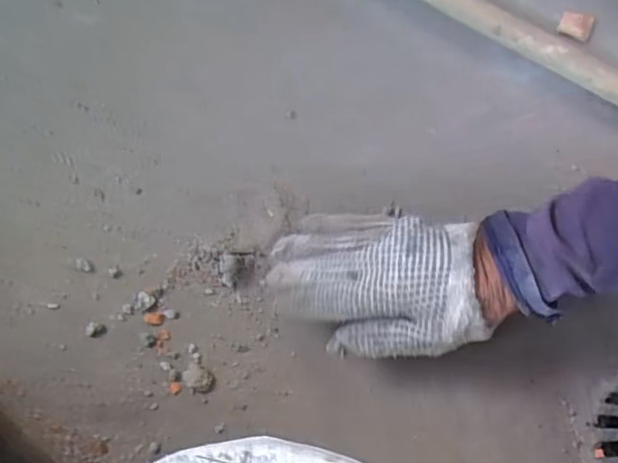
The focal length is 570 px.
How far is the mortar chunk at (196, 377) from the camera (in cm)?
42.7
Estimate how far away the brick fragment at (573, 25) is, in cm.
51.1
